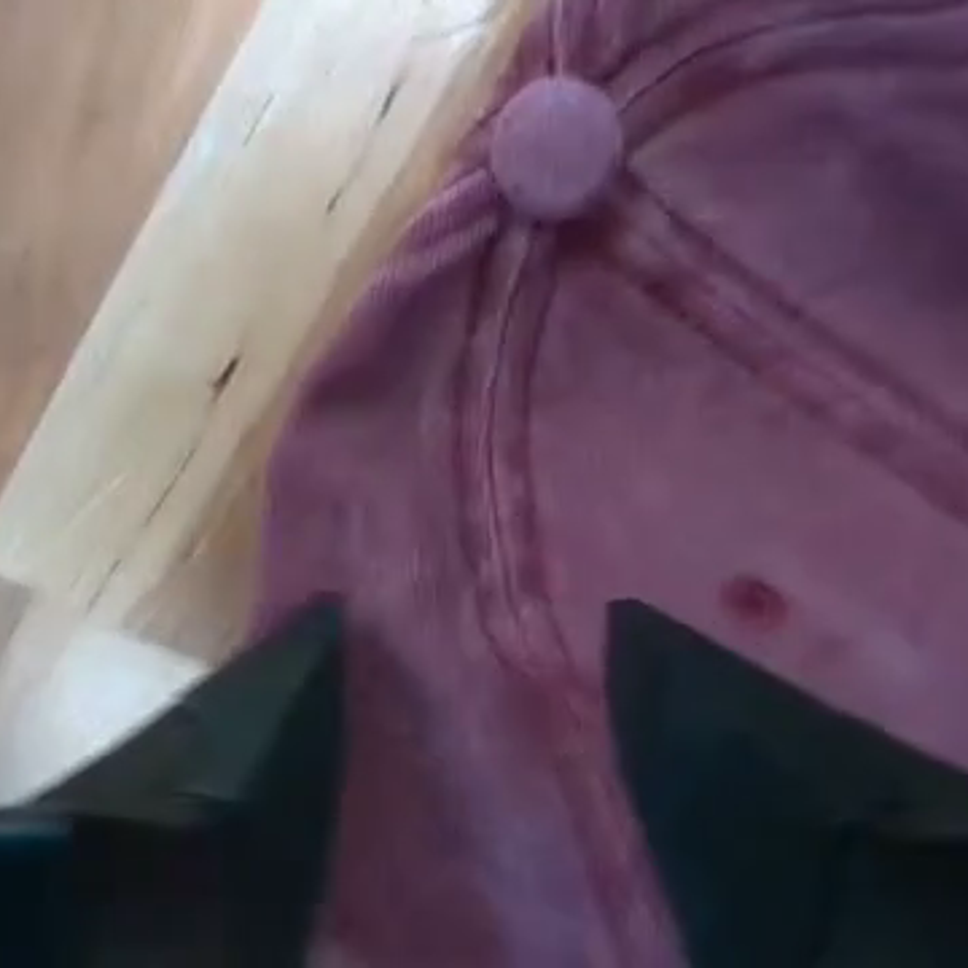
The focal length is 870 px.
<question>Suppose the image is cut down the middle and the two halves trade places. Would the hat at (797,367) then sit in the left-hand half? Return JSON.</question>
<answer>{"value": "yes"}</answer>
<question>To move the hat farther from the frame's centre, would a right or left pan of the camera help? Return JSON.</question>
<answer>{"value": "left"}</answer>
